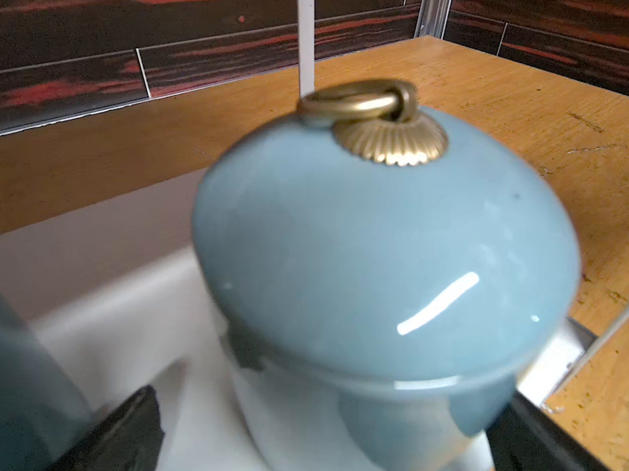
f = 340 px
[INFO] lateral and vertical fingertip move to the blue canister at (384,240): 1.0 cm right / 6.1 cm up
